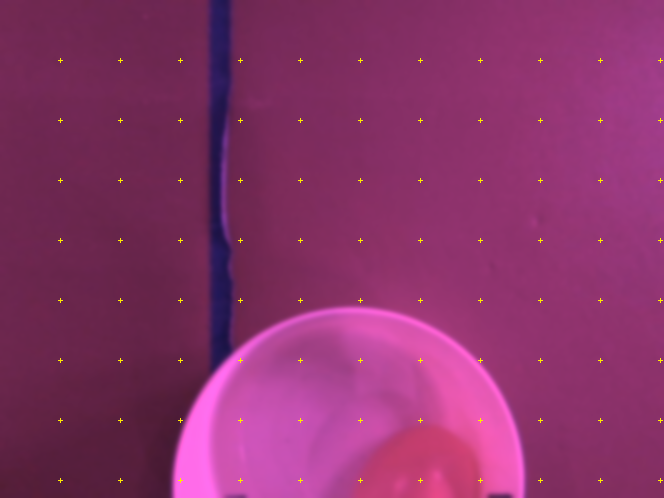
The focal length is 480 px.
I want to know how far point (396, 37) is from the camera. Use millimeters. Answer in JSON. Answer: {"result_mm": 208}
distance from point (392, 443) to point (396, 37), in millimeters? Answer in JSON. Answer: {"result_mm": 172}
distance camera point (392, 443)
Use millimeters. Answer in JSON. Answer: {"result_mm": 201}
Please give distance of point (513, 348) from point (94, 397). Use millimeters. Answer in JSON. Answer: {"result_mm": 177}
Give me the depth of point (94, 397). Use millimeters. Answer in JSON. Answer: {"result_mm": 199}
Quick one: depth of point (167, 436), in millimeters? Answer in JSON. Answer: {"result_mm": 201}
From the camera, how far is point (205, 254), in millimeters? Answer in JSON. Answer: {"result_mm": 203}
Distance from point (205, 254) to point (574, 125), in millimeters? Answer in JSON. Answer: {"result_mm": 170}
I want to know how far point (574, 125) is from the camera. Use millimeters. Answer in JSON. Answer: {"result_mm": 212}
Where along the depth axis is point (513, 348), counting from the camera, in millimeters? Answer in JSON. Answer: {"result_mm": 208}
